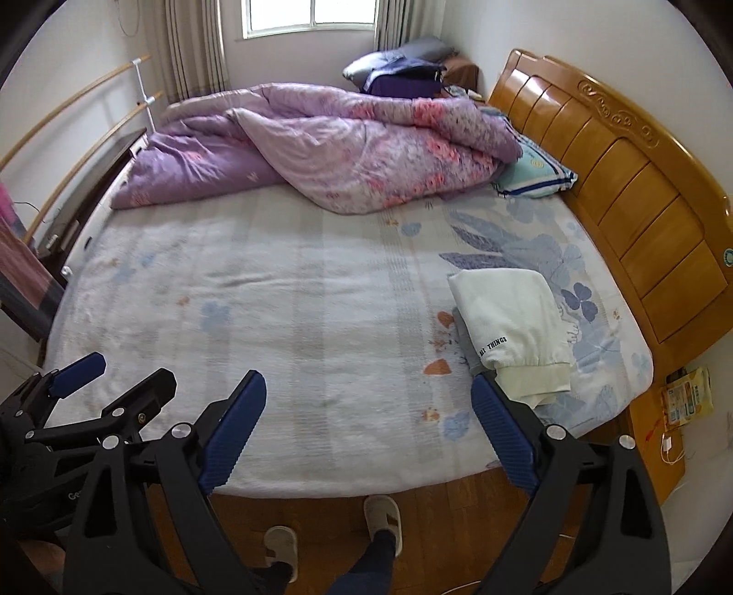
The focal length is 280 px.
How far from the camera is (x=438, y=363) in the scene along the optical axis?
0.479m

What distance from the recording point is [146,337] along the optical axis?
1.486 feet

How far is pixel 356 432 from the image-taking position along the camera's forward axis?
404 millimetres

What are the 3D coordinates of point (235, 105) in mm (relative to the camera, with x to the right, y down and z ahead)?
(-573, -843, 930)

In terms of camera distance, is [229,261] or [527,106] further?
[527,106]

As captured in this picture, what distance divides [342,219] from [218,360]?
1.412ft

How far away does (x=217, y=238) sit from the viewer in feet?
2.020

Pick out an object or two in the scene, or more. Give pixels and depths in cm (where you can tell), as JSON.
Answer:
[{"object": "wooden headboard", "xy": [642, 183]}, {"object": "folded grey garment", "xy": [465, 341]}, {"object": "folded white garment", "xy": [513, 321]}, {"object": "bed", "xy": [298, 298], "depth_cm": 53.2}, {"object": "crumpled purple floral quilt", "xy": [330, 142], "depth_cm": 68.4}, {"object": "nightstand", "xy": [655, 435]}]

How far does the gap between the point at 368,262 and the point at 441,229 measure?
0.725 feet

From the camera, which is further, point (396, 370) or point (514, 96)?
point (514, 96)

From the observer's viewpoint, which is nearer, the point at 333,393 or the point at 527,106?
the point at 333,393

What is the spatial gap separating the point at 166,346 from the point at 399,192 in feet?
2.104

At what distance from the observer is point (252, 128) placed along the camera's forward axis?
0.723 meters

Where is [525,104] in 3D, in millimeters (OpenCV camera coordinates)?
(769, -941, 967)

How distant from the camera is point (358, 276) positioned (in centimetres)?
57.2

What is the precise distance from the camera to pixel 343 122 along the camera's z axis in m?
0.721

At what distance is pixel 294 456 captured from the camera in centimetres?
37.1

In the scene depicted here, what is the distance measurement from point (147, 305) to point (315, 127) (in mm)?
651
